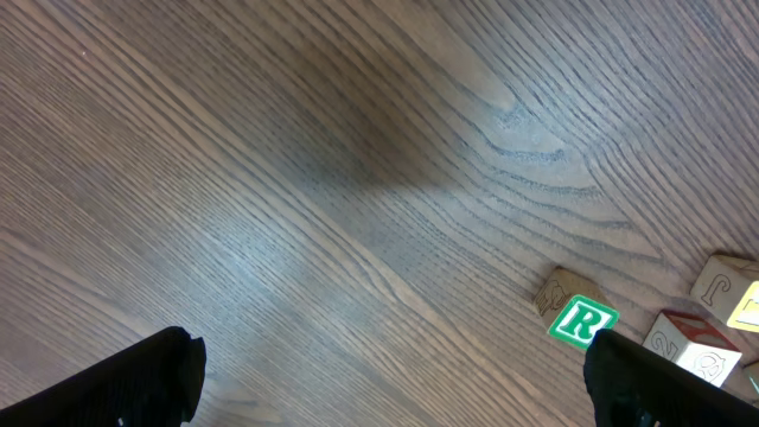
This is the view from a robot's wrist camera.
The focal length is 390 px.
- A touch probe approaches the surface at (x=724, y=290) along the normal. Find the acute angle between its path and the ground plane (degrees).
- 4 deg
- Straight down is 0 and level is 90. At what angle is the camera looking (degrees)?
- 22 deg
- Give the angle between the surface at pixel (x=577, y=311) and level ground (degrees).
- 6 deg
